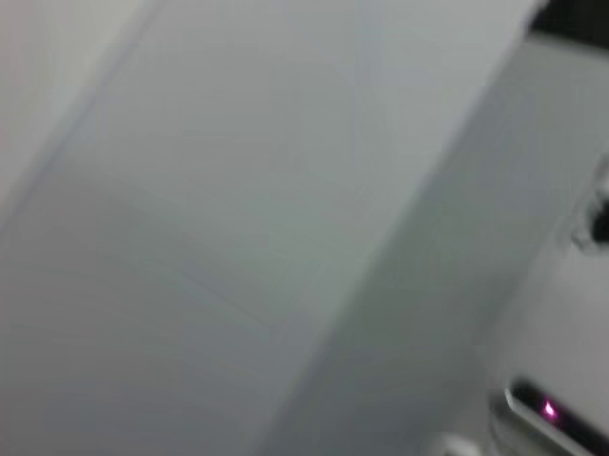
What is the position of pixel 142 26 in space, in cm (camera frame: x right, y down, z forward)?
(-18.5, -23.0, 93.5)

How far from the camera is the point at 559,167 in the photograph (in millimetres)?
1030

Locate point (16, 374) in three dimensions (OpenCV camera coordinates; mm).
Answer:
(-308, 157, 868)

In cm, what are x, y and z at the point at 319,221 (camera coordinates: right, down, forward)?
(1.7, -0.7, 95.0)

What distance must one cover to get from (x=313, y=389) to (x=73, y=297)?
291 millimetres

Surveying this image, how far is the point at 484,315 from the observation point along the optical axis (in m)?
1.000

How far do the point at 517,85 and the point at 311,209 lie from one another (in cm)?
30.4

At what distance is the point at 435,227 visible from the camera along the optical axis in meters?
0.992

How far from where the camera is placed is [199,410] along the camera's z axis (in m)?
0.903

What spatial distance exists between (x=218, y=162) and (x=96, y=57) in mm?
176

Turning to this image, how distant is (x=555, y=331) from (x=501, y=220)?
0.531ft

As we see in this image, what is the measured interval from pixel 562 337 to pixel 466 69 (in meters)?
0.355

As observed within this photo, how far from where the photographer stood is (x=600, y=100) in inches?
41.03

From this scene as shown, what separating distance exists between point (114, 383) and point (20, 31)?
0.386 m

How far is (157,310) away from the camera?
0.904 m

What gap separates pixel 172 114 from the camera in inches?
36.89

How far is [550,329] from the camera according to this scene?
104.6 centimetres

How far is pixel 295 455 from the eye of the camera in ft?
3.070
